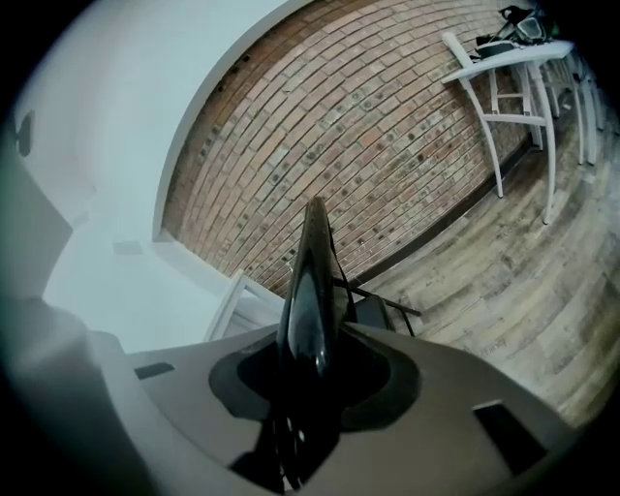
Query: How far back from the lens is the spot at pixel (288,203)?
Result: 28.3 in
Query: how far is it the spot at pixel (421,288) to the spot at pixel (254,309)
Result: 46.5 in
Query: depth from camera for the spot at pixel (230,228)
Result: 31.9 in
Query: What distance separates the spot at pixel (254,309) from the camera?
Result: 43.1 in
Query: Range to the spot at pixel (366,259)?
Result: 35.2 in
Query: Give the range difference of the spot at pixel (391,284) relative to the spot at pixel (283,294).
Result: -12.5 in
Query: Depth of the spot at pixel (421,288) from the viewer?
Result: 26.1 in
